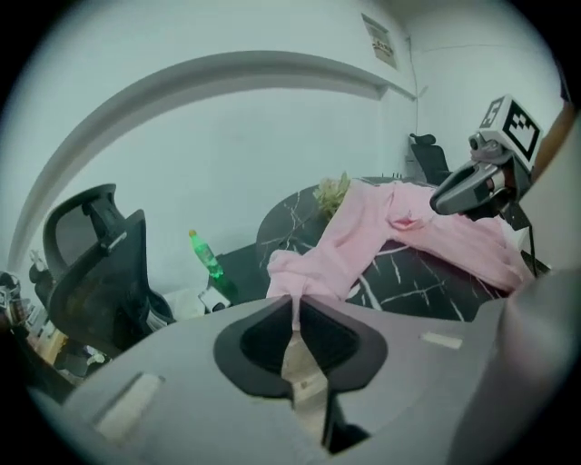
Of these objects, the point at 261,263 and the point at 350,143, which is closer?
the point at 261,263

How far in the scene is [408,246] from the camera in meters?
0.224

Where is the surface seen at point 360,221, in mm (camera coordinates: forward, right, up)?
(280, 147, 16)

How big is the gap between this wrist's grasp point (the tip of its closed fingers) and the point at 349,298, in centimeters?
10.7

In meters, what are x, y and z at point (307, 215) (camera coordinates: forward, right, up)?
(0.412, 0.043, 0.038)

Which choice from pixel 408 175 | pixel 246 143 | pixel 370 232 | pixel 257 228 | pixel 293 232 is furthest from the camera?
pixel 408 175

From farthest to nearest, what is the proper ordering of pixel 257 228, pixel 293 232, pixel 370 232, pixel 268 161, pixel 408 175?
pixel 408 175, pixel 257 228, pixel 268 161, pixel 293 232, pixel 370 232

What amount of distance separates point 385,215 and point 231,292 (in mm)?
587

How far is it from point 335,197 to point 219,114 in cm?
75.3

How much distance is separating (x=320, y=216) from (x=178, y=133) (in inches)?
32.27

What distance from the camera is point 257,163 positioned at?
29.40 inches

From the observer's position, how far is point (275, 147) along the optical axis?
0.753m

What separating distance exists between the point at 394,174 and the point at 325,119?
1022 mm

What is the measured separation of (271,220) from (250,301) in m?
0.307

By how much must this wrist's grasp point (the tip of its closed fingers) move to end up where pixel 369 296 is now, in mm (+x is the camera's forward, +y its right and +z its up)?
(59, 100, -44)

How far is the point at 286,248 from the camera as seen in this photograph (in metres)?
0.299

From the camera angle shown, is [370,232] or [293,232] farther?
[293,232]

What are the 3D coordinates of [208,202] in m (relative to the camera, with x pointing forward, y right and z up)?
(0.703, -0.482, 0.150)

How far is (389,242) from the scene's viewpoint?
9.66 inches

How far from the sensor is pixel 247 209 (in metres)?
0.823

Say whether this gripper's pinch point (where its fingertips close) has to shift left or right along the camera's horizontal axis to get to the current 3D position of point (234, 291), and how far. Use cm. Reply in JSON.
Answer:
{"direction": "left", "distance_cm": 24.3}

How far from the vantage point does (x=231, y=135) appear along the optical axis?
62.5 centimetres

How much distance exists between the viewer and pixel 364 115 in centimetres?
90.9

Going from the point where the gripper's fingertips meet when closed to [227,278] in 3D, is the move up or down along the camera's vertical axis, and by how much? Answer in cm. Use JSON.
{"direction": "down", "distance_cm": 17.4}

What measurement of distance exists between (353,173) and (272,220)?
3.287 feet

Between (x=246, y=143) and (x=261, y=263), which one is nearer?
(x=261, y=263)

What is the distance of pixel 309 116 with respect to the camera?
0.750 metres
